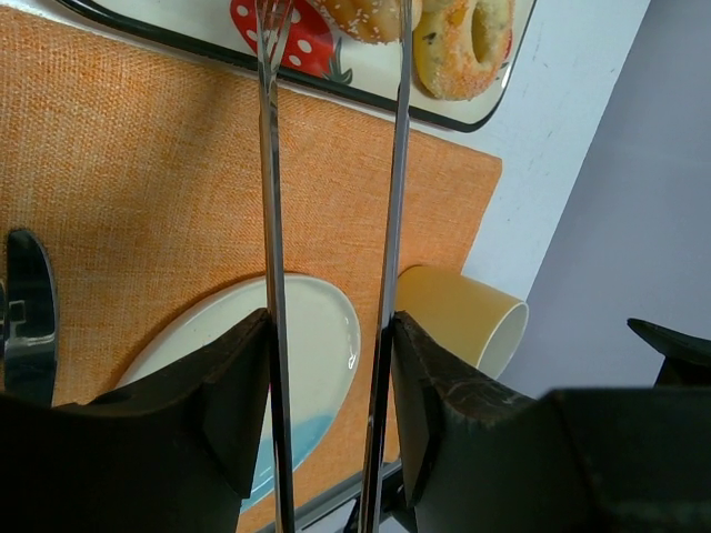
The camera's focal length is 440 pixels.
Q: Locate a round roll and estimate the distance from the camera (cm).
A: (361, 17), 20.7 centimetres
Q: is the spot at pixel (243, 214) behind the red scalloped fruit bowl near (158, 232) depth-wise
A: I'd need a view that shows the red scalloped fruit bowl, and this one doesn't.
